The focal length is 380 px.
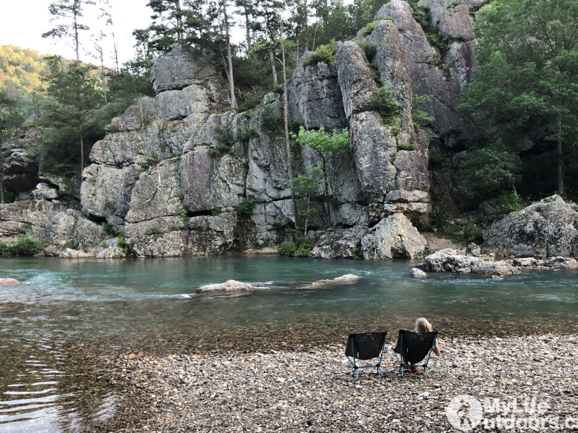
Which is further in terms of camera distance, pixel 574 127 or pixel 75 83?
pixel 75 83

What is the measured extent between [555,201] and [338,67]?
2031 cm

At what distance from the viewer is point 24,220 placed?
43.6m

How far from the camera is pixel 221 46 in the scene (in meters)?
48.6

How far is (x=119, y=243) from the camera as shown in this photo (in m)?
38.2

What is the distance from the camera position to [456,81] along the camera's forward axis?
40265 millimetres

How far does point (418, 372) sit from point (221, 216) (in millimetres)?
33632

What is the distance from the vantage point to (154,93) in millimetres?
53423

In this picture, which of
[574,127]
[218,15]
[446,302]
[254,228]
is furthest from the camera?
[218,15]

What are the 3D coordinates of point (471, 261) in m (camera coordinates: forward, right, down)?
(21.28, 10.14, 2.49)

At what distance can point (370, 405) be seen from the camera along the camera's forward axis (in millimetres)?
5819

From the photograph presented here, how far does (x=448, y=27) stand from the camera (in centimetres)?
4211

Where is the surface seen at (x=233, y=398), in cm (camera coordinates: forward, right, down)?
(637, -92, 303)

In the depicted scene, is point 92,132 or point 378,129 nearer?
point 378,129

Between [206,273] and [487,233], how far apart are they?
20679 mm

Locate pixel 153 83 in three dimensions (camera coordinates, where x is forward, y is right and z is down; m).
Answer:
(49.96, -17.76, -17.42)

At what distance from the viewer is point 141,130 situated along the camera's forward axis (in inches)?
1841

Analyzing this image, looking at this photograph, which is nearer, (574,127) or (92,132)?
(574,127)

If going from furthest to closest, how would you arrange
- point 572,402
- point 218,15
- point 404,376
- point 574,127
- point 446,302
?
point 218,15 → point 574,127 → point 446,302 → point 404,376 → point 572,402

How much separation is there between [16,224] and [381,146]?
40.7 metres

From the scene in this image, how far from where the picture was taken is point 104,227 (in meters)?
42.6

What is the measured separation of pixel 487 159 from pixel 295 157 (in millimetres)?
17512

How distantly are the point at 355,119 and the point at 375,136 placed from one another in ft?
8.45
